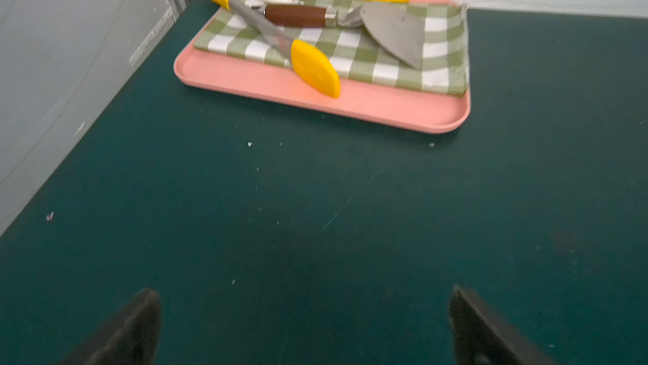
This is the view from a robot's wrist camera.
The axial distance from the jaws to the pink tray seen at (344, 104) is 20.0 centimetres.
From the lens, the spatula is about 33.0 centimetres away.
With respect to the gripper tips, the lateral displacement of the spatula is 9.3 centimetres to the right.
To line up with the pink tray, the gripper must shift right.
